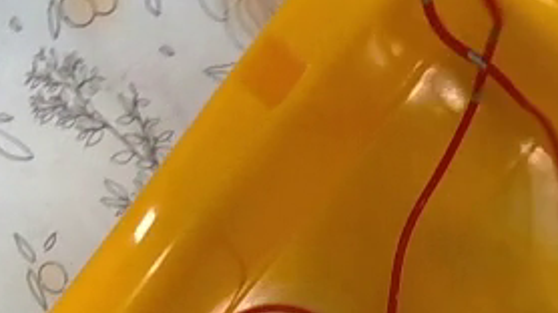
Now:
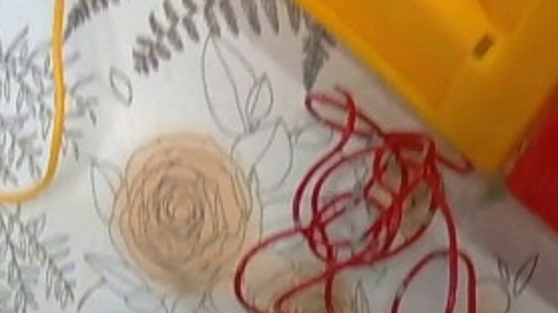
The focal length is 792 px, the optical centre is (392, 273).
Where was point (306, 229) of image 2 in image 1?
out of view
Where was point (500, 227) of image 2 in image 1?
out of view
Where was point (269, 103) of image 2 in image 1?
out of view
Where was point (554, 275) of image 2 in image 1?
out of view
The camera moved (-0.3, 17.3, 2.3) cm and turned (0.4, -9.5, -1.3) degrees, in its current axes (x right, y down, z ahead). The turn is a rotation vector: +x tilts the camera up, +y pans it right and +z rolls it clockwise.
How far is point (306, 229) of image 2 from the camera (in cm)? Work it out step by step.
Same point in image 1: out of view, so can't triangulate
Depth ≈ 19.0 cm
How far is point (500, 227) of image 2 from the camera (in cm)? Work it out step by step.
Same point in image 1: out of view, so can't triangulate
Depth ≈ 17.9 cm
